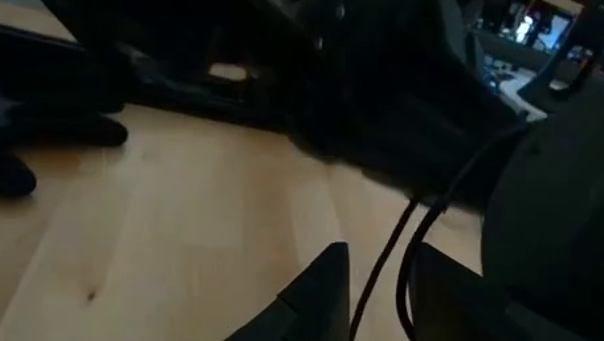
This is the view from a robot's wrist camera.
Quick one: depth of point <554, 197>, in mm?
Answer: ~73 millimeters.
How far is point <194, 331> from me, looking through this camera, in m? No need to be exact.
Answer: ~0.26 meters.
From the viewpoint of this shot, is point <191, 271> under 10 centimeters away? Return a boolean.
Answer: False
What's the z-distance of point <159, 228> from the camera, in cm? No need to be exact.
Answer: ~32 centimeters.
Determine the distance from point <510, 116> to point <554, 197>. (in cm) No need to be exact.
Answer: ~4 centimeters.
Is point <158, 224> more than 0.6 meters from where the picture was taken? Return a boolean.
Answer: False
